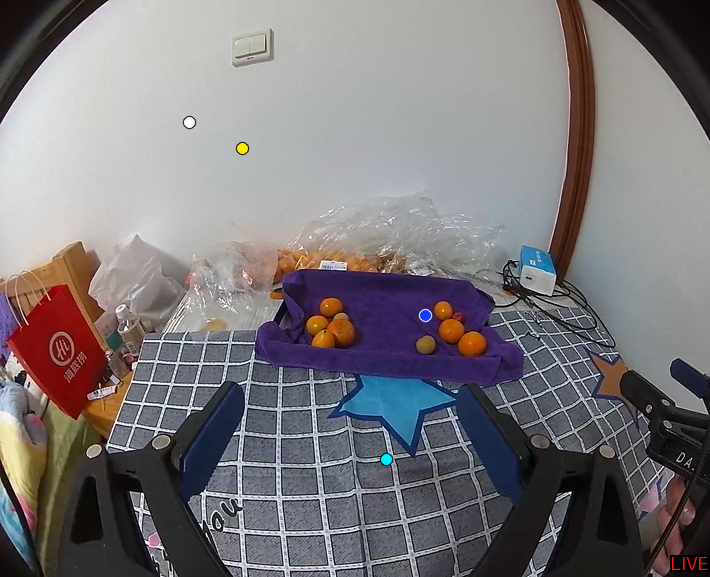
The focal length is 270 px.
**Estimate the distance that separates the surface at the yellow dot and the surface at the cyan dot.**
around 62.3 cm

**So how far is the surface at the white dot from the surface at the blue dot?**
around 65.6 cm

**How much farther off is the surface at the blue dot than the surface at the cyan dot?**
around 19.6 cm

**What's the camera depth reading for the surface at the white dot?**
around 43.3 cm

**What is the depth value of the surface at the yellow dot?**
around 48.8 cm

